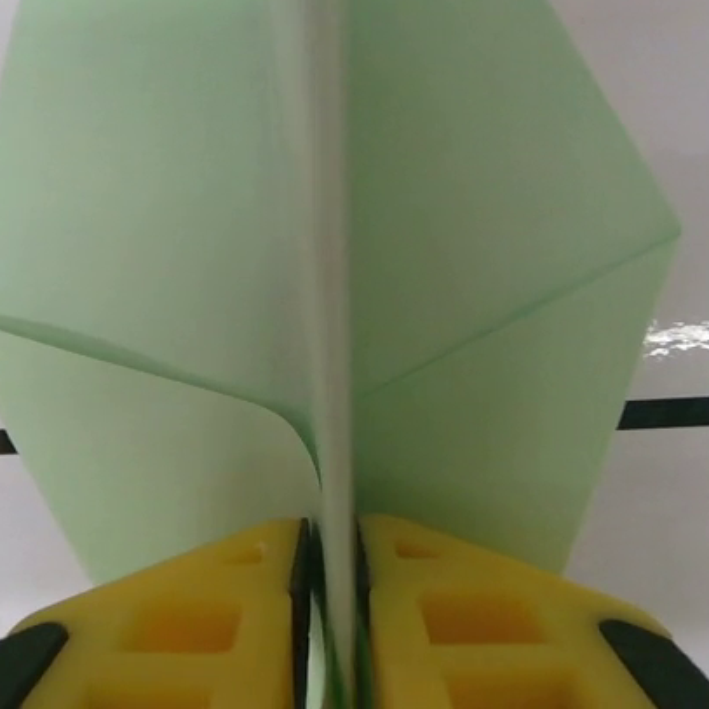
Relative to the gripper's fingertips, the paper plane at (159, 222) is positioned 0.024 m left, 0.039 m up and 0.023 m forward.
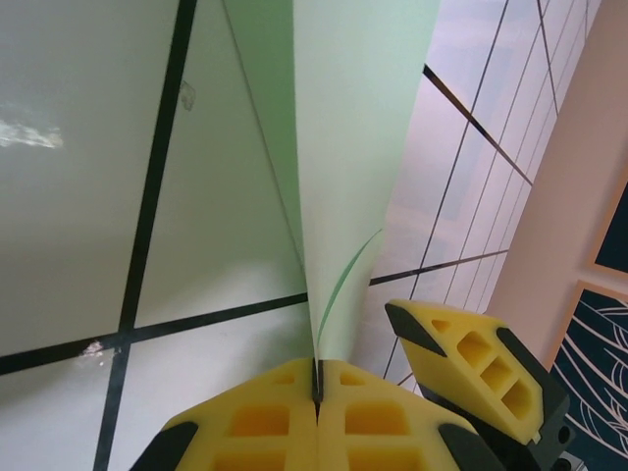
Relative to the gripper's fingertips, the paper at (348, 147) is positioned 0.011 m right, 0.039 m up and 0.070 m forward.
